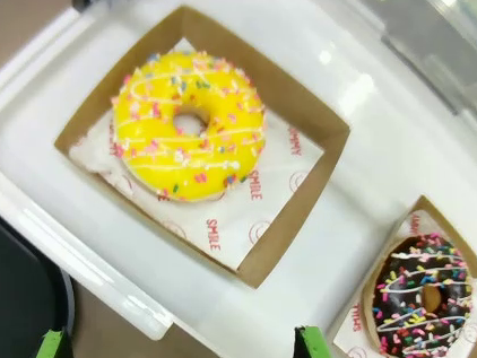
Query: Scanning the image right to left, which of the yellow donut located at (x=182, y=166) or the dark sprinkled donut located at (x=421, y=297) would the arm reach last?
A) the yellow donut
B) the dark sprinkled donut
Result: A)
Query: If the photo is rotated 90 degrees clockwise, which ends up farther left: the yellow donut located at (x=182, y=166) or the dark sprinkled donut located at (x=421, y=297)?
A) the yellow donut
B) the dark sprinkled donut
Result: B)
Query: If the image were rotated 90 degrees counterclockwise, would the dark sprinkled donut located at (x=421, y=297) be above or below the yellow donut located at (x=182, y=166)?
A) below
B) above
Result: B)
